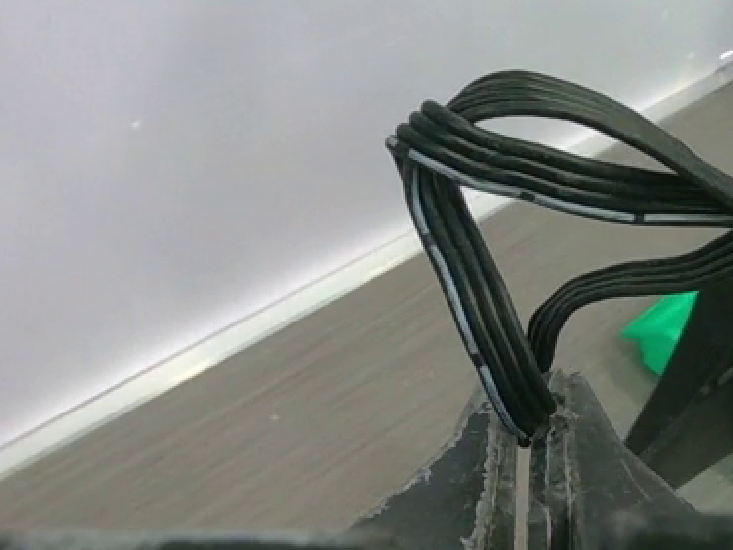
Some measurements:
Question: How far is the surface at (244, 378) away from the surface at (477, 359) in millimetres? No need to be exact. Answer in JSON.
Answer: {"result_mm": 636}

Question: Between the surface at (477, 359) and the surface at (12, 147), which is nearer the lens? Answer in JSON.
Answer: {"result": "surface at (477, 359)"}

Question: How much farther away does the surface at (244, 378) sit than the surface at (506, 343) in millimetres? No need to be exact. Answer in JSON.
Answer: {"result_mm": 624}

